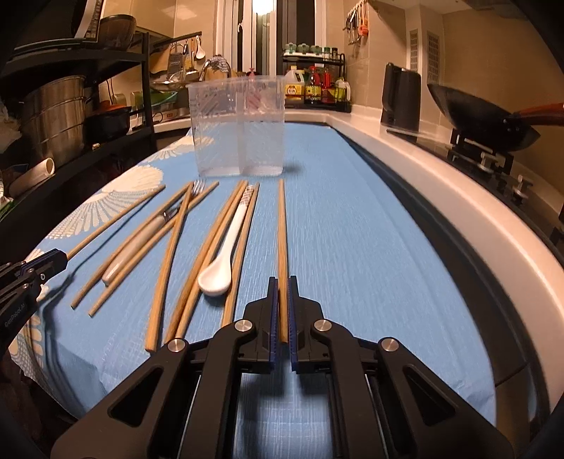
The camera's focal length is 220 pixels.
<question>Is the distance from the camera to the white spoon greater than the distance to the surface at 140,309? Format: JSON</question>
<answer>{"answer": true}</answer>
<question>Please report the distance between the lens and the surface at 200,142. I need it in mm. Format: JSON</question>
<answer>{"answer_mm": 308}</answer>
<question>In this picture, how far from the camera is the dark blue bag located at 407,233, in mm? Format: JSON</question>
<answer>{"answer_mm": null}</answer>
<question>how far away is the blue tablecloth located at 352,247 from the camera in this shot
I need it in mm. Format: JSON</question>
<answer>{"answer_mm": 188}</answer>
